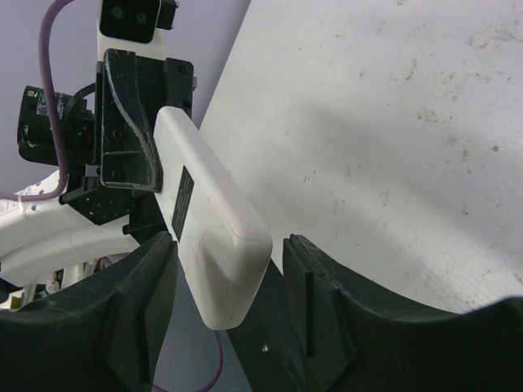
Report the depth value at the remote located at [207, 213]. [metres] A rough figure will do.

0.15

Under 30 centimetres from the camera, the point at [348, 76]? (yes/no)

no

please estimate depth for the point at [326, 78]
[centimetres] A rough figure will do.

44

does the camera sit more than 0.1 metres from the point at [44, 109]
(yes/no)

yes

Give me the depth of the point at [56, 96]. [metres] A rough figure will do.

0.30

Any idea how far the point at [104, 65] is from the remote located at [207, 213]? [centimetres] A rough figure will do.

17

